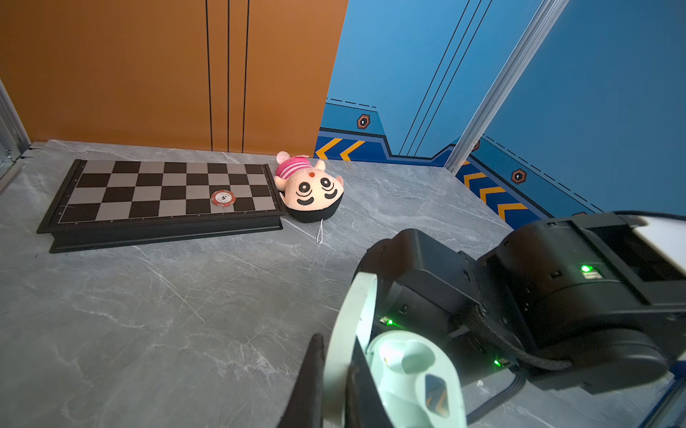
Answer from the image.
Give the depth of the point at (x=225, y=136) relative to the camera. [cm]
60.3
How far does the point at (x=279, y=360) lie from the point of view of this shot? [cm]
30.3
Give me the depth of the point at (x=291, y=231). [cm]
46.6
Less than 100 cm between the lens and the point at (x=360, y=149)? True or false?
true
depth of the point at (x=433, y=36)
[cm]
63.6
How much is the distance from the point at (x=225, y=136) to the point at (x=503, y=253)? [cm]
61.9
